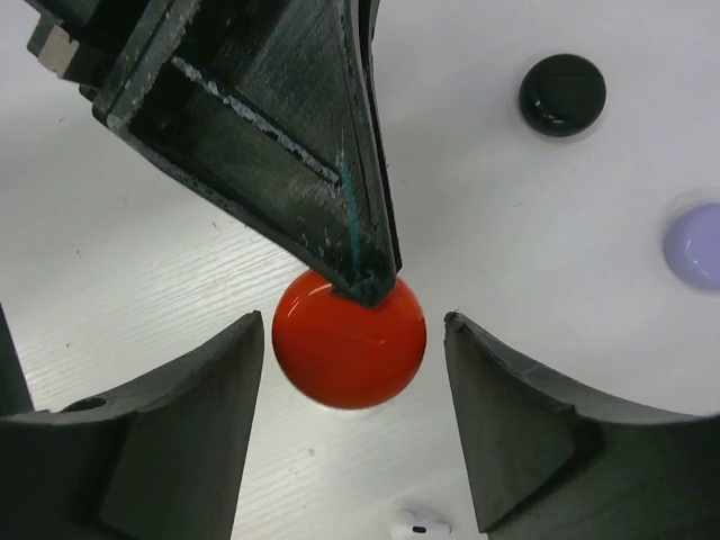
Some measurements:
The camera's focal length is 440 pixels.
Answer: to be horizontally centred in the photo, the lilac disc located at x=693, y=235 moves left.
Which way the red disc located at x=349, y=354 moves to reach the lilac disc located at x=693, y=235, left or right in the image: right.
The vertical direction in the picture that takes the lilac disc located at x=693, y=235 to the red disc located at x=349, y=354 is down.
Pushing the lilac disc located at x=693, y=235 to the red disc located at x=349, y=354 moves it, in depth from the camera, closer
